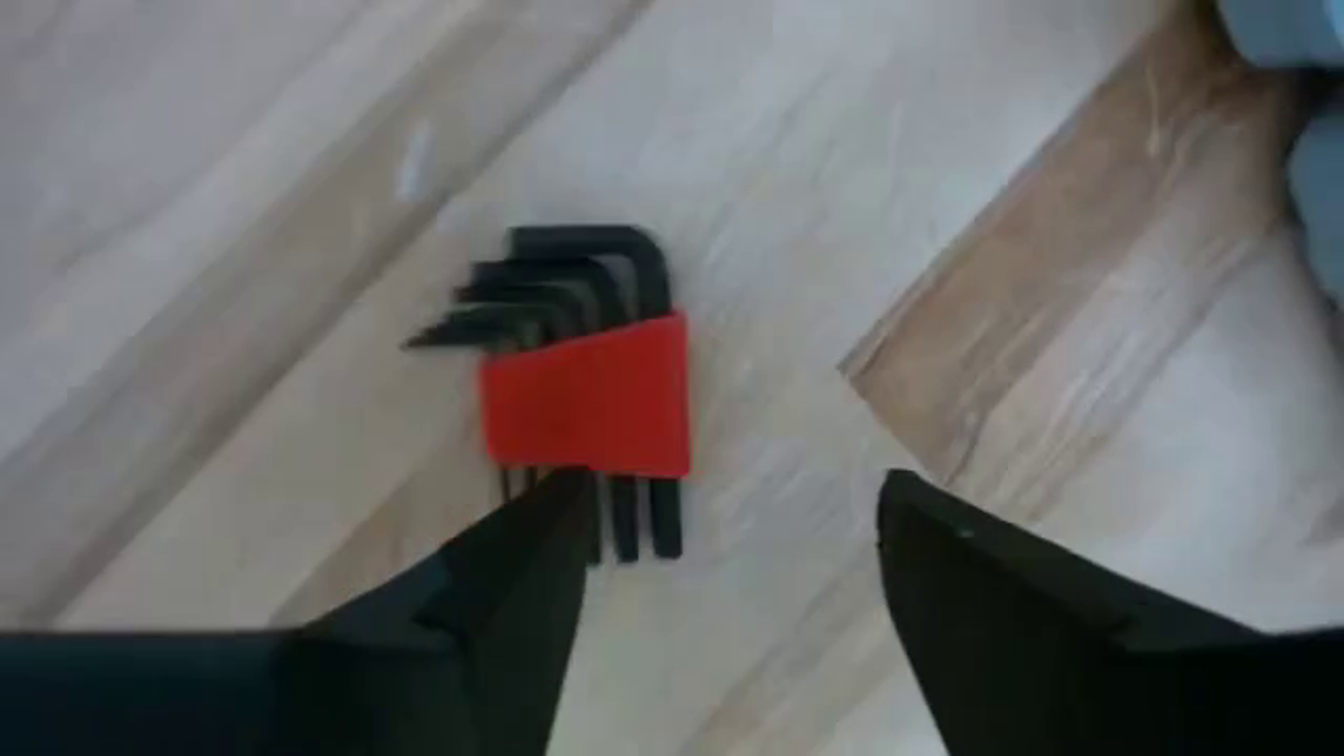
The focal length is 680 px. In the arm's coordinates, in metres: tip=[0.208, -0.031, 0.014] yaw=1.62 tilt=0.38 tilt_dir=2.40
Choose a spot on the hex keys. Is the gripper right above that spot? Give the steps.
Hex keys: pixel (628, 515)
Going straight down, the gripper lands at: (708, 481)
Error right in the picture ≈ -0.014 m
Error up in the picture ≈ -0.005 m
Picture right, in the arm's axes = (cos(yaw), sin(yaw)) = (cos(1.62), sin(1.62)) = (-0.049, 0.999)
Picture up, in the arm's axes = (-sin(yaw), cos(yaw)) = (-0.999, -0.049)
Move = error right × picture right + error up × picture up = -0.014 × (-0.049, 0.999) + (-0.005) × (-0.999, -0.049) = (0.006, -0.014) m
New position = tip + move = (0.208, -0.031) + (0.006, -0.014) = (0.214, -0.045) m
Distance to move = √(0.006² + (-0.014)²) = 0.015 m
Lined up (within 0.02 m)? 0.015 < 0.02, so yes
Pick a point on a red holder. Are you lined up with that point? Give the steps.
Red holder: pixel (584, 400)
Going straight down, the gripper lands at: (708, 481)
Error right in the picture ≈ -0.023 m
Error up in the picture ≈ 0.017 m
Picture right, in the arm's axes = (cos(yaw), sin(yaw)) = (cos(1.62), sin(1.62)) = (-0.049, 0.999)
Picture up, in the arm's axes = (-sin(yaw), cos(yaw)) = (-0.999, -0.049)
Move = error right × picture right + error up × picture up = -0.023 × (-0.049, 0.999) + 0.017 × (-0.999, -0.049) = (-0.016, -0.024) m
New position = tip + move = (0.208, -0.031) + (-0.016, -0.024) = (0.192, -0.055) m
Distance to move = √((-0.016)² + (-0.024)²) = 0.029 m
Lined up (within 0.02 m)? 0.029 ≥ 0.02, so no
